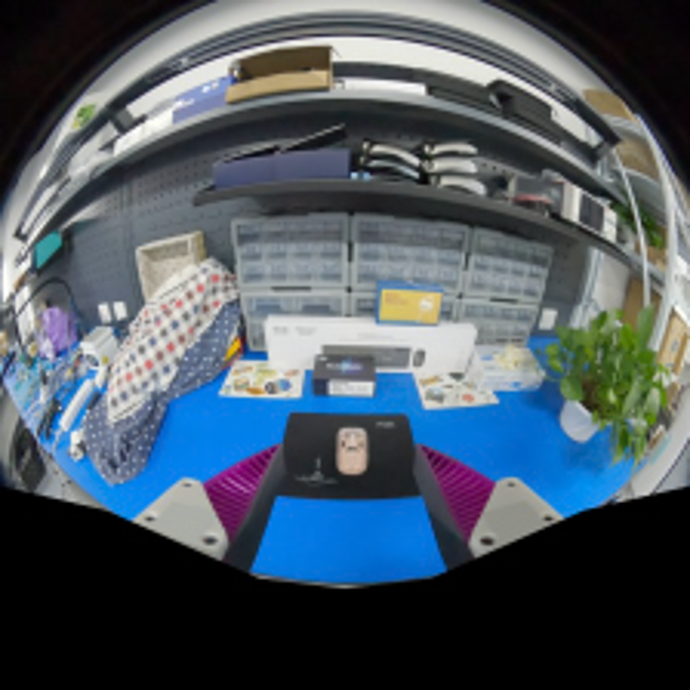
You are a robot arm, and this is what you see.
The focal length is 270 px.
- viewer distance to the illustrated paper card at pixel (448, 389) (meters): 0.648
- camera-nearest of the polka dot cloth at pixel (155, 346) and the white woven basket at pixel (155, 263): polka dot cloth
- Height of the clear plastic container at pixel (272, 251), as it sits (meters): 0.377
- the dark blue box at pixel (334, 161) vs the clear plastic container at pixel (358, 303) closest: dark blue box
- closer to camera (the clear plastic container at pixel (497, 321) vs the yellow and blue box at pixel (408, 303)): yellow and blue box
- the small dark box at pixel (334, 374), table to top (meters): 0.054
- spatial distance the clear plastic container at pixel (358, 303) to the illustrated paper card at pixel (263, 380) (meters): 0.315
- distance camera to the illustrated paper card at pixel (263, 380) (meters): 0.672
